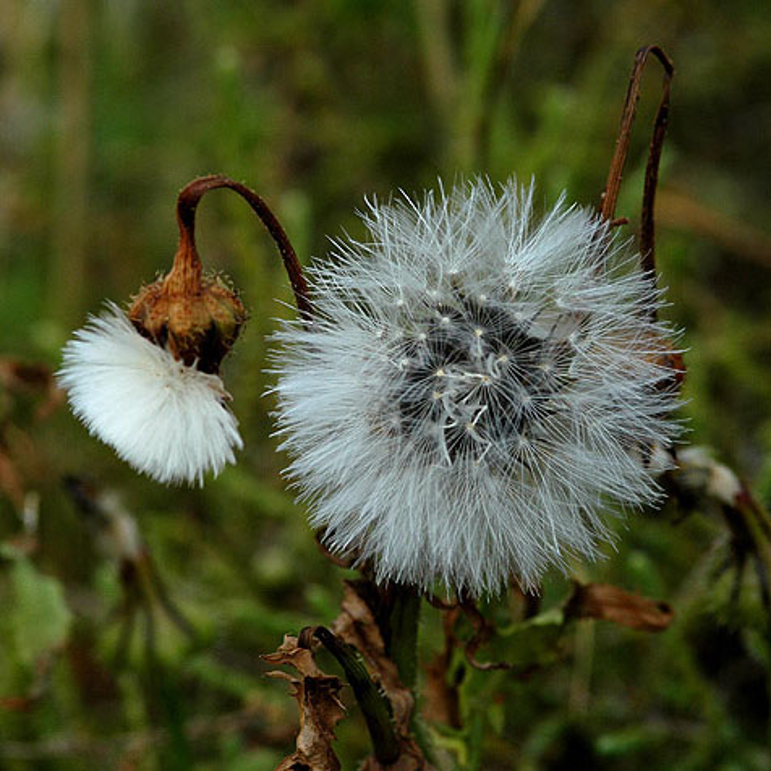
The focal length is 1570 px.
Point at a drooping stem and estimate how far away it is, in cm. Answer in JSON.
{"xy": [651, 153], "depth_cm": 14.9}
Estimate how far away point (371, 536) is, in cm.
13.6
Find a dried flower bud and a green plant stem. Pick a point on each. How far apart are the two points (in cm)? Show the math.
Dried flower bud: at (190, 311), depth ≈ 13.9 cm
Green plant stem: at (365, 697), depth ≈ 14.3 cm
Difference across the image ≈ 3.8 cm
Depth difference = 14.3 - 13.9 = 0.4 cm
Distance = sqrt(difference across the image^2 + depth difference^2) = sqrt(3.8^2 + 0.4^2) = 3.8 cm
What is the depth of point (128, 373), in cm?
14.1
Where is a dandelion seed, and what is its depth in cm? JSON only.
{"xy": [491, 400], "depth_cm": 14.1}
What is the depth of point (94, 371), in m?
0.14
